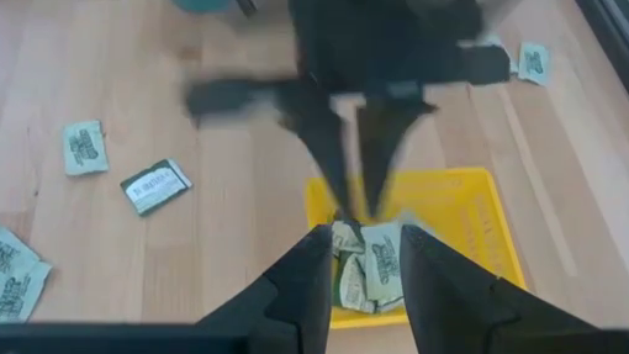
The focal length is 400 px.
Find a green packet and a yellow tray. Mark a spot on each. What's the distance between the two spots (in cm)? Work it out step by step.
Green packet: pixel (158, 184), depth ~ 35.9 cm
Yellow tray: pixel (448, 195), depth ~ 34.9 cm
Difference across the image ~ 25.9 cm
Depth difference = 35.9 - 34.9 = 1.0 cm
Straight-line distance = sqrt(difference across the image**2 + depth difference**2) = sqrt(25.9**2 + 1.0**2) = 25.9 cm
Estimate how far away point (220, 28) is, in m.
0.450
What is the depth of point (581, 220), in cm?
37.8
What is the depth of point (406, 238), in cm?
9.8
